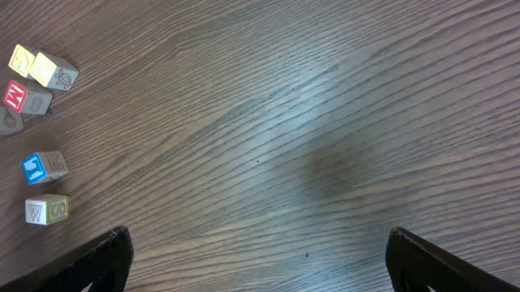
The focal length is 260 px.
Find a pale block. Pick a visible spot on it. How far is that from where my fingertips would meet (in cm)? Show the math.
Where the fingertips would meet: at (257, 241), depth: about 9.5 cm
Pale block: at (53, 72), depth: about 29.8 cm
Ahead = object depth - fingertip depth = 29.8 - 9.5 = 20.3 cm
Right of the fingertips: about -23.4 cm
Down from the fingertips: about -11.8 cm
Total distance = sqrt(ahead^2 + right^2 + down^2) = sqrt(20.3^2 + (-23.4)^2 + (-11.8)^2) = 33.1 cm
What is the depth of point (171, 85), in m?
0.299
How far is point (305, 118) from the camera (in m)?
0.269
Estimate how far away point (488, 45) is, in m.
0.231
